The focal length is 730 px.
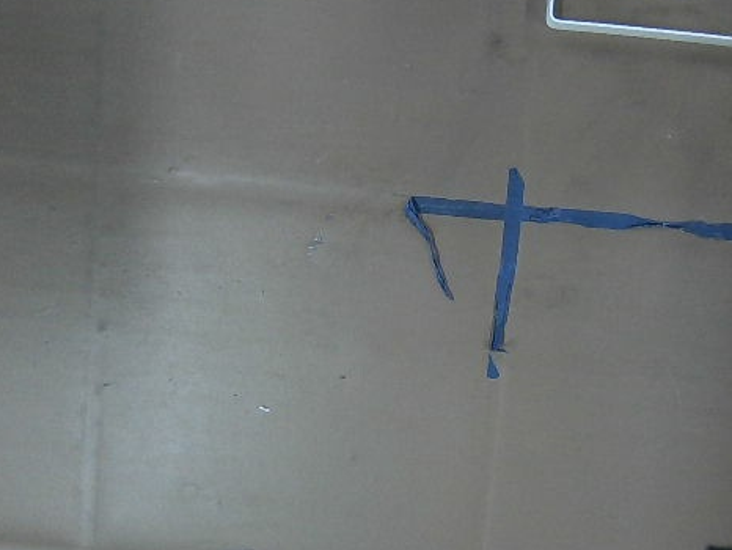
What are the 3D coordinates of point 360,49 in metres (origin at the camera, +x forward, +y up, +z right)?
(0.438, 0.133, -0.003)

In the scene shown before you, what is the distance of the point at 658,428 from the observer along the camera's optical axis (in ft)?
1.438

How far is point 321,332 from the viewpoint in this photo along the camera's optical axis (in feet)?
1.483

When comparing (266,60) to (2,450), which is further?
(2,450)

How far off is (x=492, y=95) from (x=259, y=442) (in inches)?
10.07

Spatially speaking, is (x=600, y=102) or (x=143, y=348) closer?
(x=600, y=102)

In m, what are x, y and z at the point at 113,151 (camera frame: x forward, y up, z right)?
(0.454, 0.074, -0.151)

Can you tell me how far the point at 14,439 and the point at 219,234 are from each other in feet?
0.605

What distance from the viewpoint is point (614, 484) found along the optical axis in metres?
0.443

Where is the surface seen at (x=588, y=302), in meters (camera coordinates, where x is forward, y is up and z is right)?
(0.437, -0.017, 0.135)

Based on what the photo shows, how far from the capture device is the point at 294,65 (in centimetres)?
44.2

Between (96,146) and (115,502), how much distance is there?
0.726ft

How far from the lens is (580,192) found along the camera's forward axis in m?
0.433

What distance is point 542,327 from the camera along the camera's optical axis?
0.440 metres

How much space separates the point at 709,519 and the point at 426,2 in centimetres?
36.1

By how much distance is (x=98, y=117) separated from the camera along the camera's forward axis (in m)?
0.454

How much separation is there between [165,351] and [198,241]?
0.234 feet

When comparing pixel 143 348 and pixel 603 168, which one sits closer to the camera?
pixel 603 168

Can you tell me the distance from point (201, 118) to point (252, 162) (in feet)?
0.129

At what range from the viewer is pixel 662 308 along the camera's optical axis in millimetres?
433

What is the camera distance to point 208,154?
45.0cm
